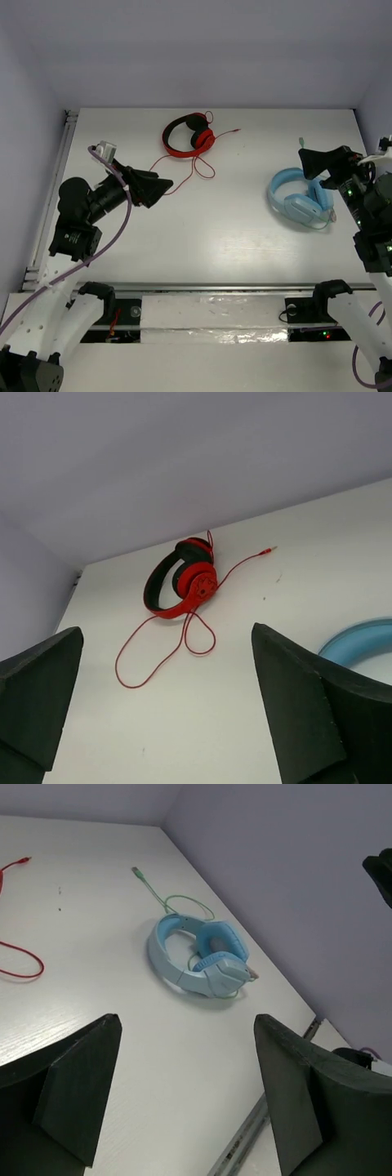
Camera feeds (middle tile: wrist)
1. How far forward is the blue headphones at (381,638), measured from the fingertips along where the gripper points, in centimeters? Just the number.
13.4
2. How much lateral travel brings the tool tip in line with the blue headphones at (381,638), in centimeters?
26.6 to the right
